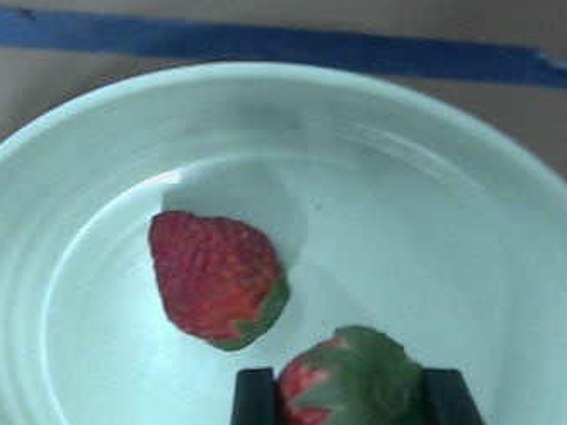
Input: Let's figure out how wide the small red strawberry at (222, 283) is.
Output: 30 mm
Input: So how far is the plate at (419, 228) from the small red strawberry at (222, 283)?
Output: 52 mm
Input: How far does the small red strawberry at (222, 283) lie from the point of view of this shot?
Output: 193 mm
